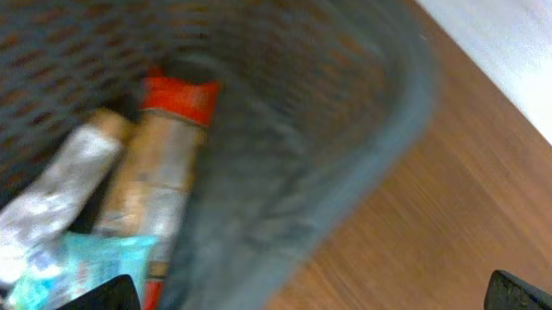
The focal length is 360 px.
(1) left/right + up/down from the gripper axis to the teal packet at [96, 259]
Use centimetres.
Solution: left 21.1, down 15.6
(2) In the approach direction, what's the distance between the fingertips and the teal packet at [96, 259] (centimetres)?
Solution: 19.6
